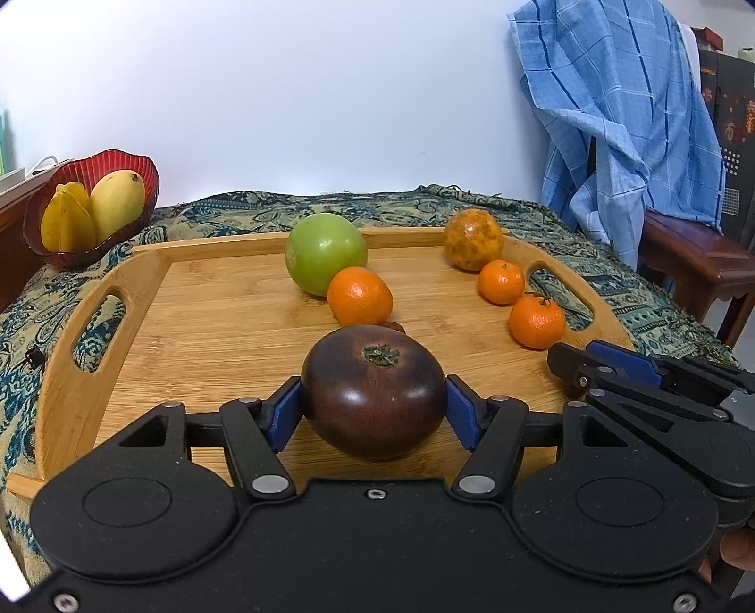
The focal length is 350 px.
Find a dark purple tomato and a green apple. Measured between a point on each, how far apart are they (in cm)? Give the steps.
Dark purple tomato: pixel (373, 388), depth ≈ 12.6 cm
Green apple: pixel (323, 243), depth ≈ 23.1 cm
Difference in the image plane ≈ 7.7 cm
Depth difference = 23.1 - 12.6 = 10.5 cm
Straight-line distance = √(difference in the image plane² + depth difference²) = √(7.7² + 10.5²) = 13.0 cm
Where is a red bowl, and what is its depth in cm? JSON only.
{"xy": [88, 171], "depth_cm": 38.9}
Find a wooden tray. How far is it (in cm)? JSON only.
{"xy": [216, 324], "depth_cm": 22.7}
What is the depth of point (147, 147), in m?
0.51
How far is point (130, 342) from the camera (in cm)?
20.3
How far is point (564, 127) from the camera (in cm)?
60.8
